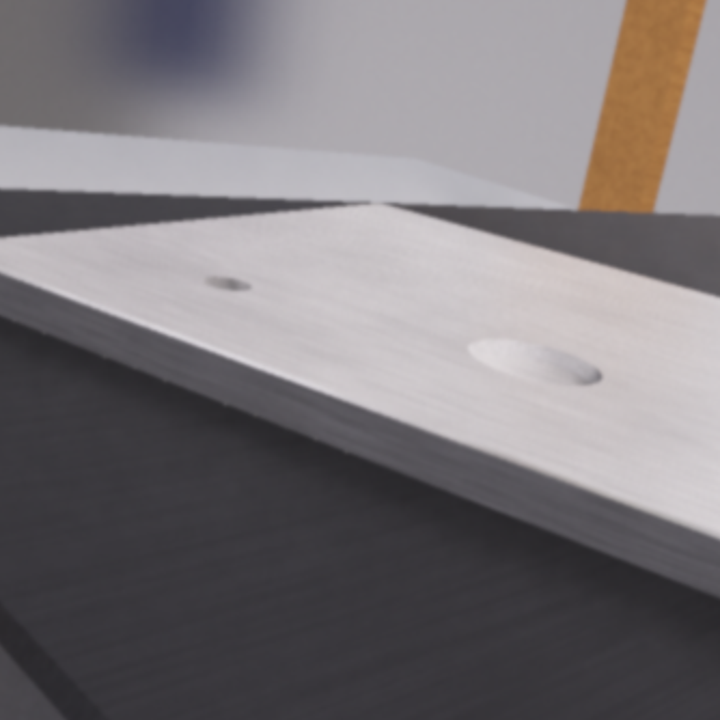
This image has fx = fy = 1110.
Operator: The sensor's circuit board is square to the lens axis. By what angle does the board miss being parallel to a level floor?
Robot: 73°
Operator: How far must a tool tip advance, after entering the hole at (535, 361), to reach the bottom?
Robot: 0.004 metres
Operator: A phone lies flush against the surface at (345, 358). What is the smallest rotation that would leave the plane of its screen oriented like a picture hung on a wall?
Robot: 90°
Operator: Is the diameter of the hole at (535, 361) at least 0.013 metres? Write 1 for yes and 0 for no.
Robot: 1
